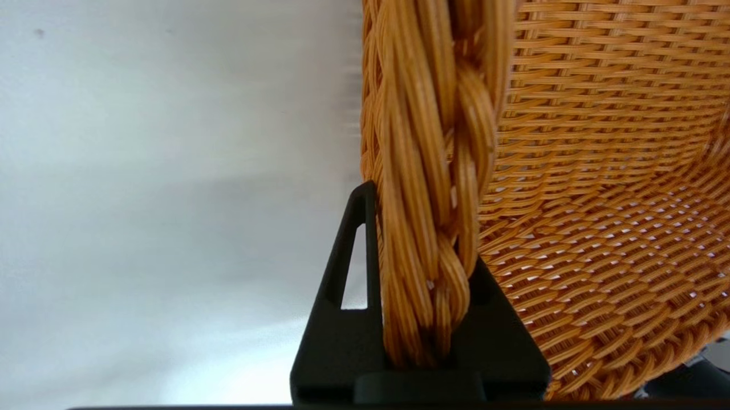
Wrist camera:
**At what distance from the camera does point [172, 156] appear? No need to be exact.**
Maybe 14 centimetres.

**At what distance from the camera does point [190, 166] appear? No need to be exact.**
Maybe 15 centimetres.

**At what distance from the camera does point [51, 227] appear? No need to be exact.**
Maybe 14 centimetres.

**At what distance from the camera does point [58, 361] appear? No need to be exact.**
Maybe 17 centimetres.

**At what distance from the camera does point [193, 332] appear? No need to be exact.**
Maybe 19 centimetres.

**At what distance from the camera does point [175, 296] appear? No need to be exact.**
Maybe 18 centimetres.

